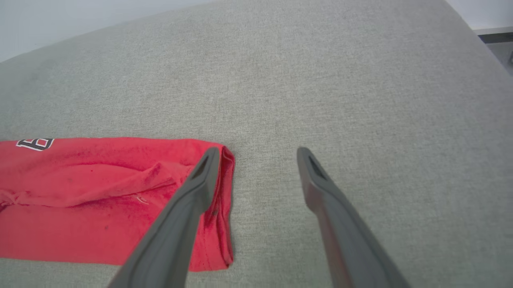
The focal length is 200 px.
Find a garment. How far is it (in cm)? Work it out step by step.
Location: (88, 187)
Endpoints: (115, 264), (117, 138)
Span in pixels = √((117 − 115)² + (264 − 138)²) = 126 px
Actual span ≈ 13.0 cm
Depth = focal length × actual span ÷ span in pixels = 200 × 13.0 ÷ 126 = 20.6 cm
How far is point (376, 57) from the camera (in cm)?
22.3
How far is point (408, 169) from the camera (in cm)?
16.8
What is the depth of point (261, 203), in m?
0.176
